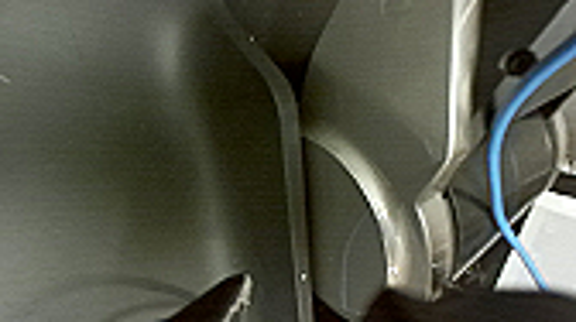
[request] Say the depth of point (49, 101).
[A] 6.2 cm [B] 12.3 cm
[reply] B
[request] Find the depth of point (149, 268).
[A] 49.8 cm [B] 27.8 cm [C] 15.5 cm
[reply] C
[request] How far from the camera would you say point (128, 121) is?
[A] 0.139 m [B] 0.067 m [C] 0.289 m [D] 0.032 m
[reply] A
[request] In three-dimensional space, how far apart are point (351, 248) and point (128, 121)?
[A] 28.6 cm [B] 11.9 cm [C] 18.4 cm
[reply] B
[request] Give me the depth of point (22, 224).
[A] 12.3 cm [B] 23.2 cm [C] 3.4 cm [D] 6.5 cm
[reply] A
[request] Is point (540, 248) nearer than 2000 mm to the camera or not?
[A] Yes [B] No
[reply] A
